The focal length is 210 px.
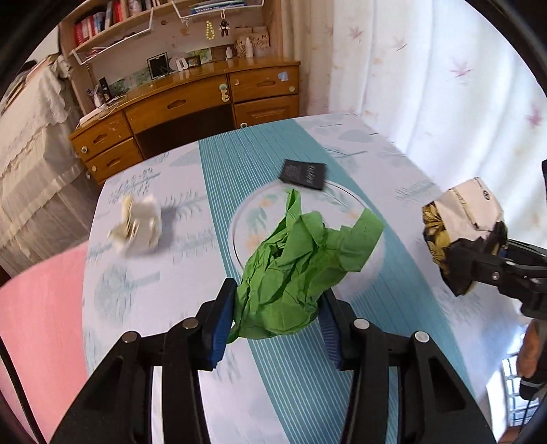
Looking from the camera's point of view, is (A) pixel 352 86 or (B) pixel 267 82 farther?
(B) pixel 267 82

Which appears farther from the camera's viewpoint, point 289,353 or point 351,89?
point 351,89

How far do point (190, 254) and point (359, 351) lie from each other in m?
0.236

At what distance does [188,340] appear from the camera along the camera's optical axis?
6.5 centimetres

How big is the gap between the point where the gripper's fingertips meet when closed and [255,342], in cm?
10.1

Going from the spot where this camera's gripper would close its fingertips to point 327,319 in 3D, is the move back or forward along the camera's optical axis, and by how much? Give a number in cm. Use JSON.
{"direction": "back", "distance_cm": 4.2}

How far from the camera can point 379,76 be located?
0.421 metres

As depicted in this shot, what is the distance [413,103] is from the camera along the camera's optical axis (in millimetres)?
369

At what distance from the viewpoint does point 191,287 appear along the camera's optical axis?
0.229 m

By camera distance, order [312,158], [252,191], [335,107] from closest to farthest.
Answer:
[252,191] < [312,158] < [335,107]

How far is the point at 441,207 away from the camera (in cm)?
11.3

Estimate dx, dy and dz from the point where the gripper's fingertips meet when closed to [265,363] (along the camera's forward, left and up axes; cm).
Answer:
(4.8, 0.7, -9.6)

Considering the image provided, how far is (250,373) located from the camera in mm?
173

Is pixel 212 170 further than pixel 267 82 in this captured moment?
No

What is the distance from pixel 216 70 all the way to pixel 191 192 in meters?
0.756

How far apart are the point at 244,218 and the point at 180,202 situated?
0.115 meters

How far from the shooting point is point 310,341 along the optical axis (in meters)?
0.190

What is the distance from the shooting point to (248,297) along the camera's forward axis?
0.320 feet

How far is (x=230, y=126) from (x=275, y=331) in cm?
101.2

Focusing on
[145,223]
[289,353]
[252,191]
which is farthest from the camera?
[252,191]

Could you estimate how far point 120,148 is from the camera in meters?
0.757

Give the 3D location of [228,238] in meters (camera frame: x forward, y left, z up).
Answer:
(0.266, 0.056, -0.009)

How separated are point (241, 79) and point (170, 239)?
2.713ft

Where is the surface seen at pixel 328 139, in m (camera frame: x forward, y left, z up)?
(0.397, -0.117, 0.192)

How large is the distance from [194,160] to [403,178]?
399mm

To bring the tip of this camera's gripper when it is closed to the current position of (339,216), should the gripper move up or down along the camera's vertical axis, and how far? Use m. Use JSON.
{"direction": "up", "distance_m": 0.056}

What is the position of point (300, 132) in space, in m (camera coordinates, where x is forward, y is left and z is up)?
(0.417, -0.060, 0.215)
